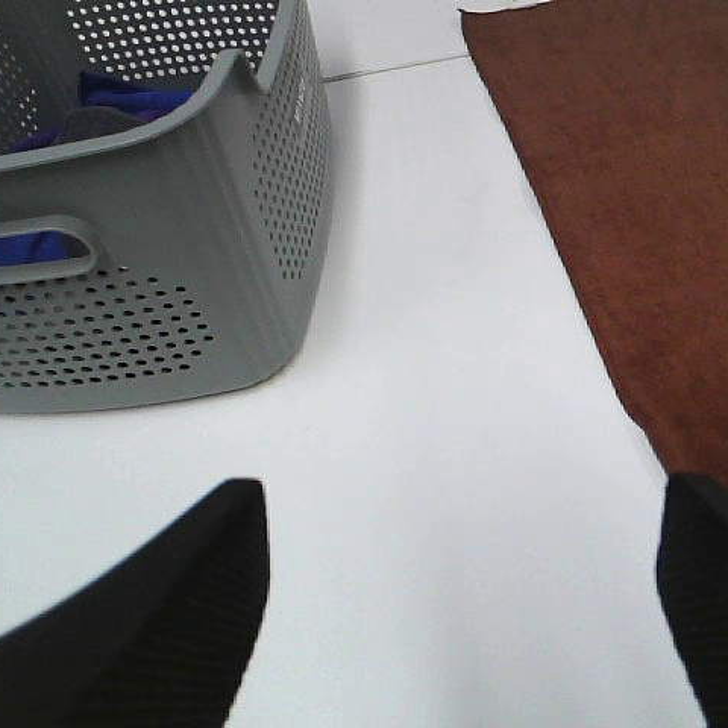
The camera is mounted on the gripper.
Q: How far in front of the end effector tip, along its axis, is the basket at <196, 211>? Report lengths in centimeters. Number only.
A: 25.5
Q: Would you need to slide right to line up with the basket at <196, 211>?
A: No
